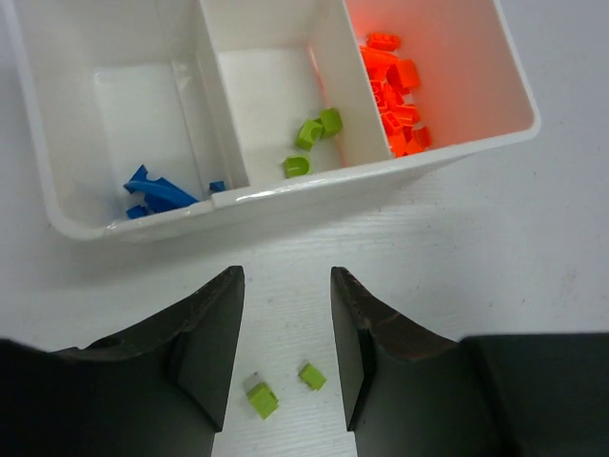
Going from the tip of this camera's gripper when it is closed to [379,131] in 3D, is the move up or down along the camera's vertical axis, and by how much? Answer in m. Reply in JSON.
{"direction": "up", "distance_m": 0.078}

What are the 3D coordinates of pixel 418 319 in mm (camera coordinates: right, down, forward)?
(86, 66, 286)

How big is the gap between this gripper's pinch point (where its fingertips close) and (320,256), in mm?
125

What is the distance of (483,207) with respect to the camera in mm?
317

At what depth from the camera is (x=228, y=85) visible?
10.66 inches

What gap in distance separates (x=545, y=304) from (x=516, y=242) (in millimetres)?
59

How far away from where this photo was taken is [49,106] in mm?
169

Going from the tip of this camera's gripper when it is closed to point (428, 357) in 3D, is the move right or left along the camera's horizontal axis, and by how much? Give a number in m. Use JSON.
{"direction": "right", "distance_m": 0.020}

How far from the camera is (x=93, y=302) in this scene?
0.760 ft

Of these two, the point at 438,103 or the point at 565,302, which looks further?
the point at 565,302

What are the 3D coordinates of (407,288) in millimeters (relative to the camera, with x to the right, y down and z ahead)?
(78, 43, 288)

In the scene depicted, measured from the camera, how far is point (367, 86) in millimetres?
225

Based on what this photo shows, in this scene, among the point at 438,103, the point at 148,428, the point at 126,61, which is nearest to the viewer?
the point at 148,428

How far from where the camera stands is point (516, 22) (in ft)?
1.181

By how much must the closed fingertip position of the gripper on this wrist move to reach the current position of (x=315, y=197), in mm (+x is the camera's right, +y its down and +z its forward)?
(11, -40, 90)

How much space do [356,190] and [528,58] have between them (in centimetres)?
24.1

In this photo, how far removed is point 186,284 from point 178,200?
5.8 cm

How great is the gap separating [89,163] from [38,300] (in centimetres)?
9.2

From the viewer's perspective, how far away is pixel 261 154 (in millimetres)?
269

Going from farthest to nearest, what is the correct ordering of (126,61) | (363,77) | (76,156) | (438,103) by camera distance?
(438,103) → (126,61) → (363,77) → (76,156)

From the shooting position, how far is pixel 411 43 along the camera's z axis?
0.295 metres

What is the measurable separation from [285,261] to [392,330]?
18.7 centimetres

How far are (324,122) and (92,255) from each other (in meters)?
0.179

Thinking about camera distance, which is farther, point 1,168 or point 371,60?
point 371,60

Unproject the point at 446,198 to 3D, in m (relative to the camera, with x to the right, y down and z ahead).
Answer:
(0.117, -0.029, 0.309)

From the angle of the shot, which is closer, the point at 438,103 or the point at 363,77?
the point at 363,77

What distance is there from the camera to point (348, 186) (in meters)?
0.230
